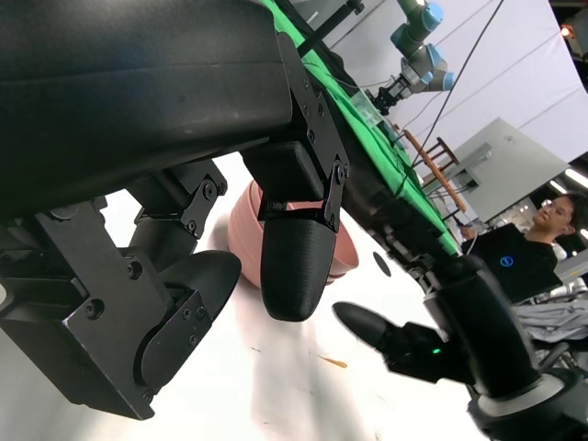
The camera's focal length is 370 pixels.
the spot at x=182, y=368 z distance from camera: 22.0 cm
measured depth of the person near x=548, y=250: 155.9 cm
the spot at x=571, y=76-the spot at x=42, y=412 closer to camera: The spot at x=42, y=412
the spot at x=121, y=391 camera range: 8.2 cm
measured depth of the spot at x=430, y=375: 24.3 cm
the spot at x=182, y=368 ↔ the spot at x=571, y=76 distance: 278.6 cm
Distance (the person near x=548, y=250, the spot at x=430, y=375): 164.8 cm
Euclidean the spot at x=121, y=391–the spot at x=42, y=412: 10.8 cm
